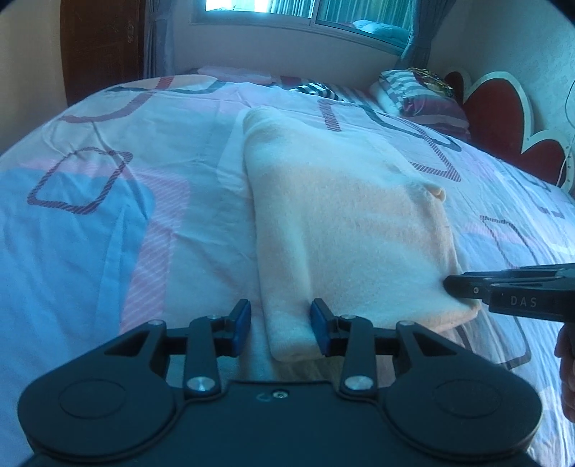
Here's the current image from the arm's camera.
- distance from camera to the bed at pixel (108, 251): 16.9 cm.
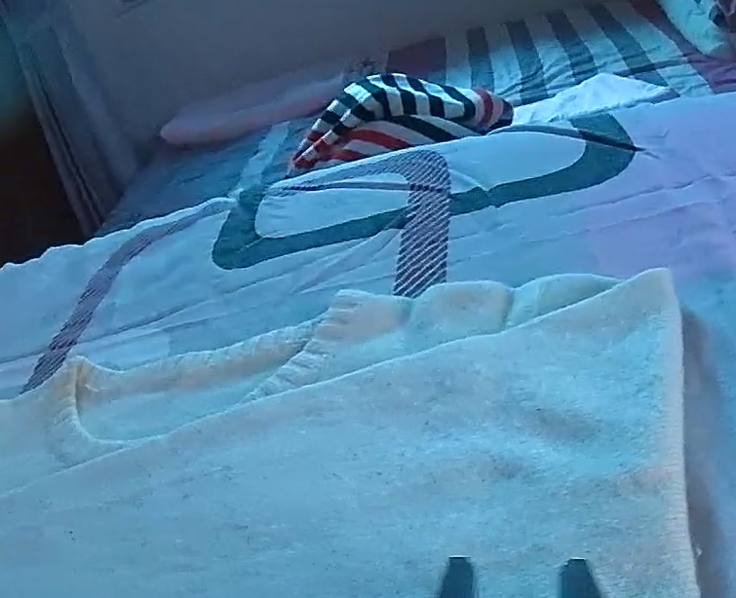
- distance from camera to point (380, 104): 92.3 cm.
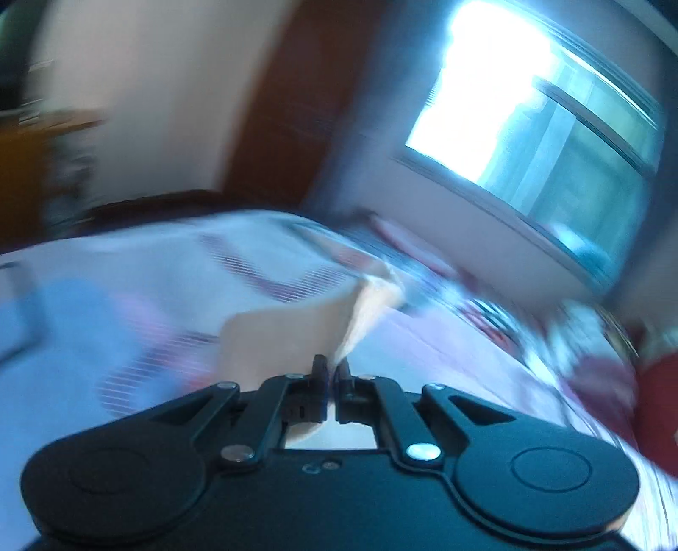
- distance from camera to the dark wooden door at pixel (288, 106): 192.0 cm.
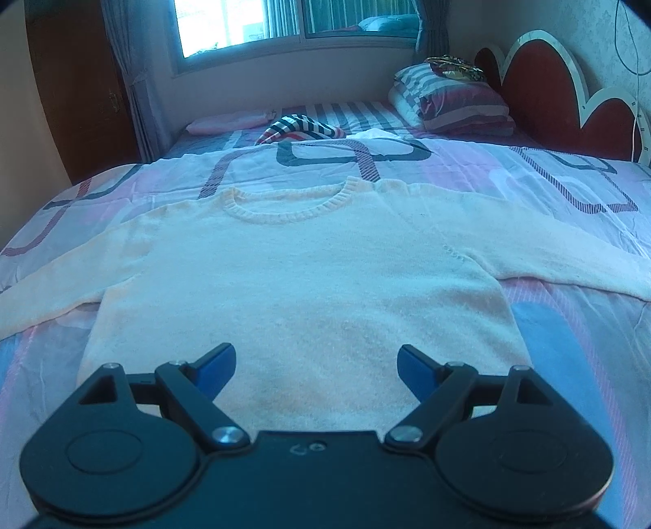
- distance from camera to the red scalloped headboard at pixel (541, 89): 97.8 cm.
